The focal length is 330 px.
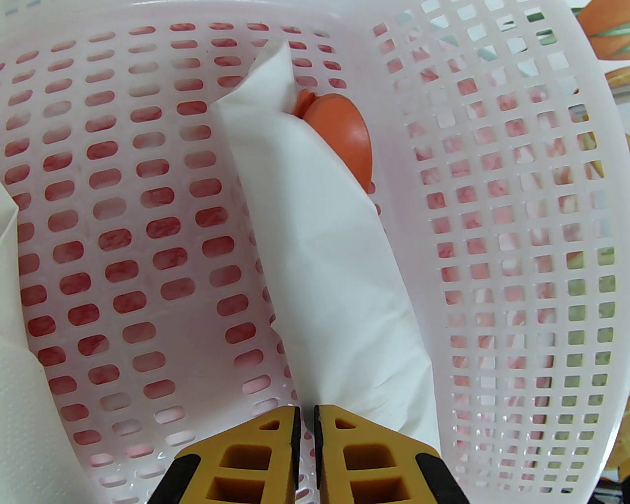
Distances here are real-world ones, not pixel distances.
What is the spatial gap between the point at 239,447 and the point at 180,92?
108 mm

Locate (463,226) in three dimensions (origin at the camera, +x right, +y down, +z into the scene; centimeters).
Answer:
(6.5, -1.1, 12.5)

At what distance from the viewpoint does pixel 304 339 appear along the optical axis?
10.1 cm

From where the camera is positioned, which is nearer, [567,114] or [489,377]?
[567,114]

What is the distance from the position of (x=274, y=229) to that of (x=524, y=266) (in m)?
0.096

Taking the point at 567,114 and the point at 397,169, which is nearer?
the point at 567,114

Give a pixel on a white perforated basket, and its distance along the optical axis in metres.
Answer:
[492,196], 0.114 metres

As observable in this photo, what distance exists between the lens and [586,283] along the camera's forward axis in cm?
8.8

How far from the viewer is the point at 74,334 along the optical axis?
0.077 metres

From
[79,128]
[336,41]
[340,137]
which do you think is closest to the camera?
[79,128]

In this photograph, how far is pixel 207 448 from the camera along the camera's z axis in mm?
63

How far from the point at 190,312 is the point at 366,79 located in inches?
4.78

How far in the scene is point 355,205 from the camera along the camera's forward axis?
0.342ft

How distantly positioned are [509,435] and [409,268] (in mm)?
101

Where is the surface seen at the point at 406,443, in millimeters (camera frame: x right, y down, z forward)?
(23, 44, 65)

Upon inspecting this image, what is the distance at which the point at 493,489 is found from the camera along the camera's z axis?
12.4 cm

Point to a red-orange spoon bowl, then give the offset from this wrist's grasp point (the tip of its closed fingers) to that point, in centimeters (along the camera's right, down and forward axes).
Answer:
(345, 133), offset (1.9, -8.8, 1.9)

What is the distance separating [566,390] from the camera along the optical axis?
0.316ft

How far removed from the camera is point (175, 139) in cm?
9.6

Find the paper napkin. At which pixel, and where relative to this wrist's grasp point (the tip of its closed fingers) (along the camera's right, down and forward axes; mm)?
[335,255], offset (14, -45, 11)
